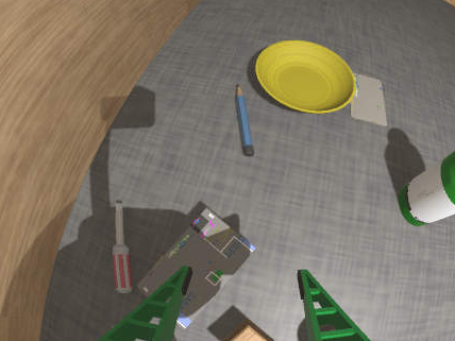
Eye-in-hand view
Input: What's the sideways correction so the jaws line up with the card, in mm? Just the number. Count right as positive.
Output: 155
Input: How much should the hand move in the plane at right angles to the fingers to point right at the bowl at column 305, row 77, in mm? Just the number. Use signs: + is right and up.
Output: 68, 108
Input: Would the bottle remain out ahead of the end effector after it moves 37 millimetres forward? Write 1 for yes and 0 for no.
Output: 1
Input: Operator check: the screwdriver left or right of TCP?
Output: left
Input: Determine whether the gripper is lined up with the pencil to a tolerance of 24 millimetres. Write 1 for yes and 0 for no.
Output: 0
